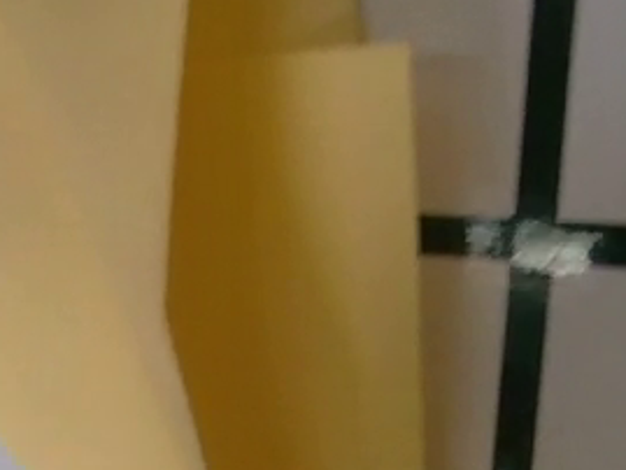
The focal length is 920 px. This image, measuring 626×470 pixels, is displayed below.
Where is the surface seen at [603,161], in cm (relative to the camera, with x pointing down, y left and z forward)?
(-0.6, -2.6, 8.6)

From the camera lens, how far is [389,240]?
0.305 feet

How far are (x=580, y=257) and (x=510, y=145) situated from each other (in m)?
0.012

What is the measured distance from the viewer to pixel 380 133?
93mm

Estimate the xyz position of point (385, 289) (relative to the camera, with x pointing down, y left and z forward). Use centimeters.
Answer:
(0.6, -0.7, 9.3)

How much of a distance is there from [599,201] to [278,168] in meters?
0.031

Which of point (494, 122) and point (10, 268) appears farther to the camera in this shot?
point (10, 268)

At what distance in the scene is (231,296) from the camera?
9.9 cm

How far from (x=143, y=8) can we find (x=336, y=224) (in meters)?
0.032

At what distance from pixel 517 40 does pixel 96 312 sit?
0.176ft

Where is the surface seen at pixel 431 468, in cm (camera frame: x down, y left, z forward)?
(2.4, -1.2, 9.3)

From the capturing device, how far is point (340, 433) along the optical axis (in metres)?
0.095

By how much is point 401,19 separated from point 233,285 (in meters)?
0.031

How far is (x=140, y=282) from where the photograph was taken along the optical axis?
0.103 metres

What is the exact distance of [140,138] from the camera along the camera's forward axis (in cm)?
10.2

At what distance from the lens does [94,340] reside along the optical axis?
0.348 feet

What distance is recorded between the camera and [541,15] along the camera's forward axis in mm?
87

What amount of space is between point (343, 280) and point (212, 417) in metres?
0.022

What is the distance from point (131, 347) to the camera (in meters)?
0.104
